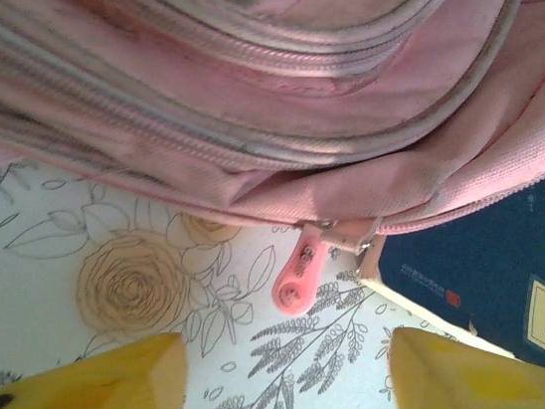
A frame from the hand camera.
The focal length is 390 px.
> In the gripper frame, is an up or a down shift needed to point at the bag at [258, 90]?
Shift up.
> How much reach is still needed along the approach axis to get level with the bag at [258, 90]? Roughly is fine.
Something like 4 cm.
